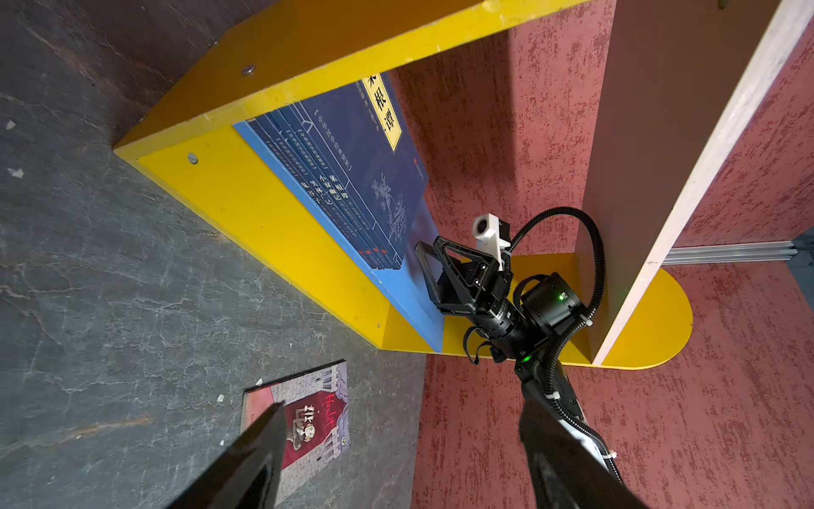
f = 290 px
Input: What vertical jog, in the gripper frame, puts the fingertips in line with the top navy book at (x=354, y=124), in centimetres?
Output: 7.0 centimetres up
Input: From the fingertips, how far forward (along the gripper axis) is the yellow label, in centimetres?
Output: 23.9 centimetres
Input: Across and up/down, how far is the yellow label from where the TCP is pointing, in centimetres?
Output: 2.1 centimetres left / 9.3 centimetres up
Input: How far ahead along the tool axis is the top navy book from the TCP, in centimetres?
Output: 19.4 centimetres
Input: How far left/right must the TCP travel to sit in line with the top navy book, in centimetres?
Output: 3.7 centimetres left
